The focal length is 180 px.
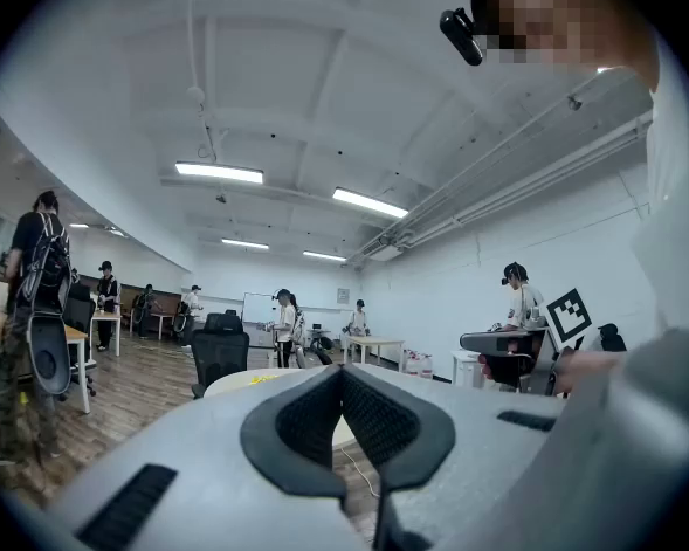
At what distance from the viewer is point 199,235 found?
470.3cm

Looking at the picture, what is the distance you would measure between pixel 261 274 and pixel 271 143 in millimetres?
4182

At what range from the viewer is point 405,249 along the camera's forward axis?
4.767 metres

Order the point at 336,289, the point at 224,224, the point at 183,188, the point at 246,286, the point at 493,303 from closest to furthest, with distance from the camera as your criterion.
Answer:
the point at 493,303
the point at 183,188
the point at 224,224
the point at 246,286
the point at 336,289

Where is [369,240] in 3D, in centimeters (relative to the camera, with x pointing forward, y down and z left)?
(540.0, -108.9, -76.3)

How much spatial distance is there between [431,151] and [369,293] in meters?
4.628

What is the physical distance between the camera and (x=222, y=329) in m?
1.284

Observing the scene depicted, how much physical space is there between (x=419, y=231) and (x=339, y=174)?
7.275 ft

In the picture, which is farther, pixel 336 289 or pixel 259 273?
pixel 336 289

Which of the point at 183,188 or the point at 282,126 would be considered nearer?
the point at 282,126

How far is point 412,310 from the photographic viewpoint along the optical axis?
4192 mm

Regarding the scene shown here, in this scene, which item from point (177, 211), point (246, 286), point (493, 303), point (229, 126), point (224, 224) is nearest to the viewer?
point (229, 126)

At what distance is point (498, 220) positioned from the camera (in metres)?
2.491

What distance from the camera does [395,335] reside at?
4548 millimetres

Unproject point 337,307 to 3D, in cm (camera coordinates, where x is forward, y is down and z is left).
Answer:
(629.4, 114.1, 24.9)

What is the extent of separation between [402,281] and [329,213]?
102.91 inches

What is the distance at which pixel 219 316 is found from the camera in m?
1.285

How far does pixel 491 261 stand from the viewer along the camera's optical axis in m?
2.579

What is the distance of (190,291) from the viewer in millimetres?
4642

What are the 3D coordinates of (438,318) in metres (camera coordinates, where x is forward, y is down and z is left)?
(3.484, 0.917, -1.996)

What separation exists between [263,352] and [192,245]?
4022 mm

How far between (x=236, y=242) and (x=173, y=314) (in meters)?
3.429

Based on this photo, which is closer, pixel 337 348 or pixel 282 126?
pixel 282 126
